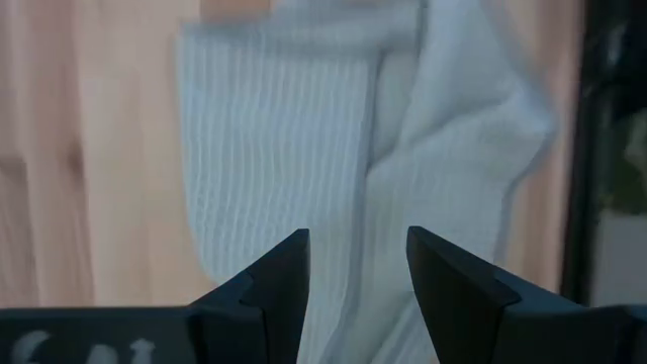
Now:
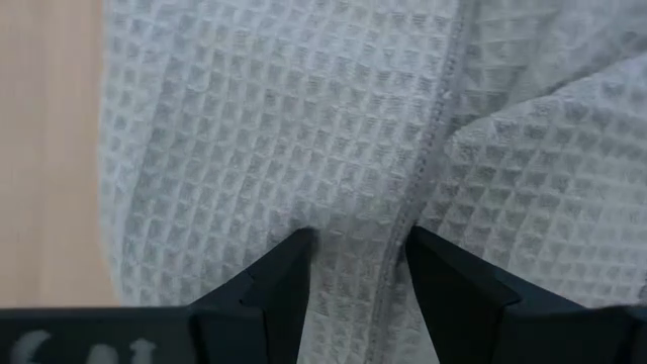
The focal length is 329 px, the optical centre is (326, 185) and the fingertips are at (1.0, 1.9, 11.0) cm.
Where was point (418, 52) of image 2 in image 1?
[347, 124]
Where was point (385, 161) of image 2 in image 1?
[341, 185]
